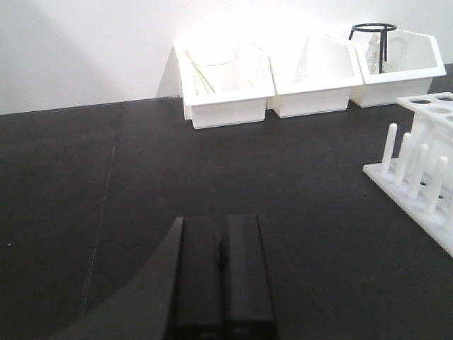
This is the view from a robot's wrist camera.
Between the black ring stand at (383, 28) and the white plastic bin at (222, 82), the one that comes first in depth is the black ring stand.
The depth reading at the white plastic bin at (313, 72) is 30.3 inches.
